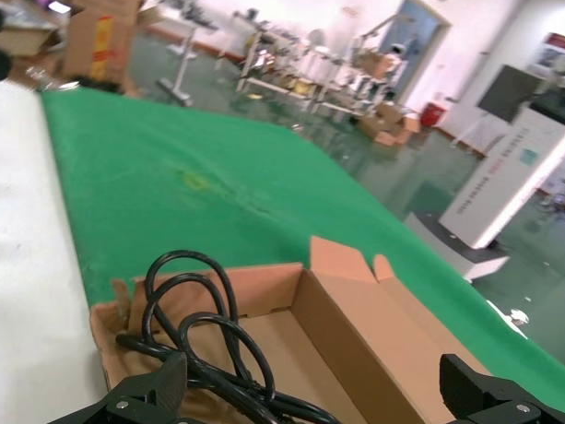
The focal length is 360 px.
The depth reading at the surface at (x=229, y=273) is 32 centimetres.
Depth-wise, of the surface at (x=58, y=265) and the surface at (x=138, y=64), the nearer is the surface at (x=58, y=265).
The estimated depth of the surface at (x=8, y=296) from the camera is 28 centimetres.
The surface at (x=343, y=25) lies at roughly 481 centimetres from the camera.
